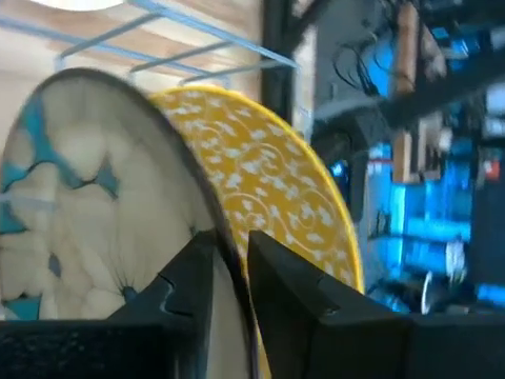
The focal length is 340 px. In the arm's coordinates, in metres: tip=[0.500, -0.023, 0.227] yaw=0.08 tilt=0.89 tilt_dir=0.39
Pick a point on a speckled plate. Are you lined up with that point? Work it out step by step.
Speckled plate: pixel (98, 157)
Where the gripper would land if lowered vertically: (146, 223)
Error right in the picture ≈ 0.004 m
Error up in the picture ≈ 0.026 m
Picture right, in the arm's axes = (cos(yaw), sin(yaw)) = (cos(0.08), sin(0.08)) = (0.997, 0.080)
Picture up, in the arm's axes = (-sin(yaw), cos(yaw)) = (-0.080, 0.997)
Move = error right × picture right + error up × picture up = 0.004 × (0.997, 0.080) + 0.026 × (-0.080, 0.997) = (0.002, 0.026) m
Goal = tip + move = (0.500, -0.023) + (0.002, 0.026) = (0.502, 0.003) m
Distance to move = √(0.002² + 0.026²) = 0.026 m
Lined up (within 0.02 m)? 0.026 ≥ 0.02, so no
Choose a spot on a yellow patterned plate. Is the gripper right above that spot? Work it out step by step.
Yellow patterned plate: pixel (281, 199)
Where the gripper would land if lowered vertically: (146, 223)
Error right in the picture ≈ 0.074 m
Error up in the picture ≈ 0.003 m
Picture right, in the arm's axes = (cos(yaw), sin(yaw)) = (cos(0.08), sin(0.08)) = (0.997, 0.080)
Picture up, in the arm's axes = (-sin(yaw), cos(yaw)) = (-0.080, 0.997)
Move = error right × picture right + error up × picture up = 0.074 × (0.997, 0.080) + 0.003 × (-0.080, 0.997) = (0.074, 0.009) m
Goal = tip + move = (0.500, -0.023) + (0.074, 0.009) = (0.574, -0.014) m
Distance to move = √(0.074² + 0.009²) = 0.075 m
Lined up (within 0.02 m)? 0.075 ≥ 0.02, so no
